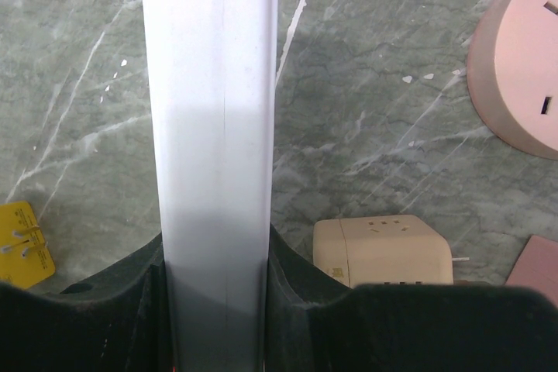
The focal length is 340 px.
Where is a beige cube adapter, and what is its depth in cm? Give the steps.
Position in the image: (381, 251)
Edge pixels: (312, 253), (449, 248)
Span in the image = √((449 - 312)² + (253 - 248)²) = 137 px
Actual span ≈ 5.7 cm
Depth = focal length · actual span / span in the image = 340 · 5.7 / 137 = 14.1 cm
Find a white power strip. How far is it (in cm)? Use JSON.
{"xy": [211, 116], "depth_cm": 7.9}
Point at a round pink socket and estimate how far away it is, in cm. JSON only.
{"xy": [521, 77], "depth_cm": 14.7}
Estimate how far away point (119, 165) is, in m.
0.233
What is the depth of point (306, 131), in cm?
20.0
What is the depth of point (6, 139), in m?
0.252
